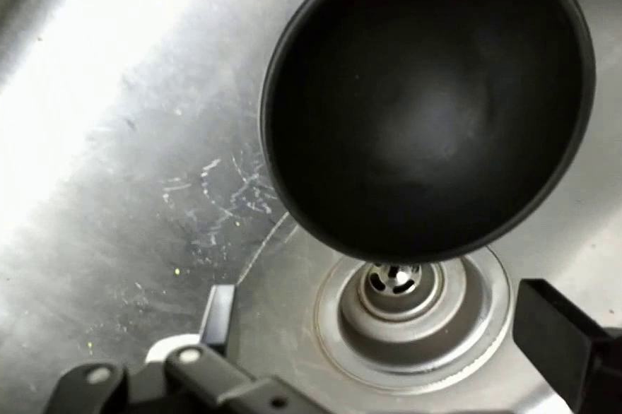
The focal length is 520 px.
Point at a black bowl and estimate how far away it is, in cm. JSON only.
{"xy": [430, 116], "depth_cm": 23.3}
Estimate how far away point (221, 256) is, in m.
0.281
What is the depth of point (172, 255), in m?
0.278
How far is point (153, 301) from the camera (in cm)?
28.9
